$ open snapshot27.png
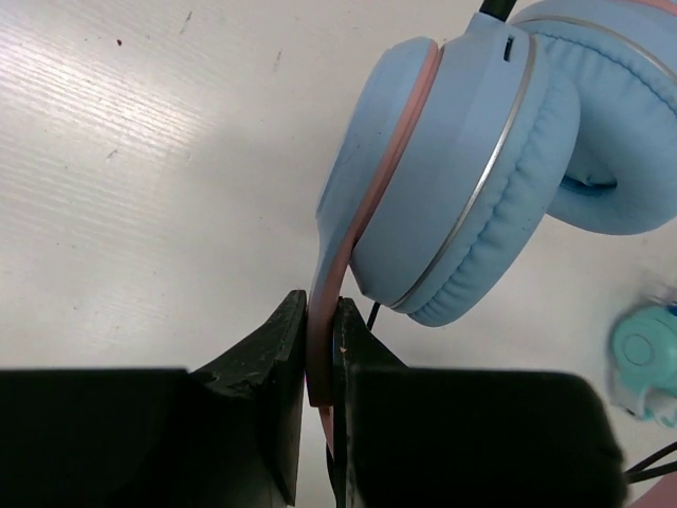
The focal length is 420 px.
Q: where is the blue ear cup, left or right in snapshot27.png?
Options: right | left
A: right
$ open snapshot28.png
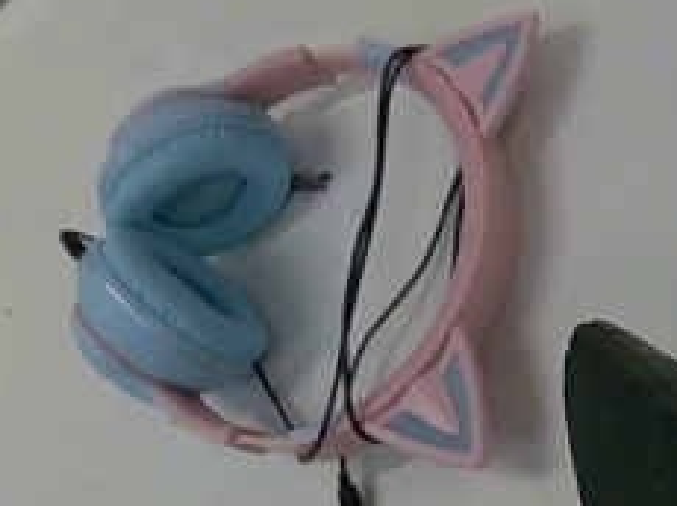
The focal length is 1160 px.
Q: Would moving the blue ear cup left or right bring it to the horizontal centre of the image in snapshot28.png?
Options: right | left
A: right
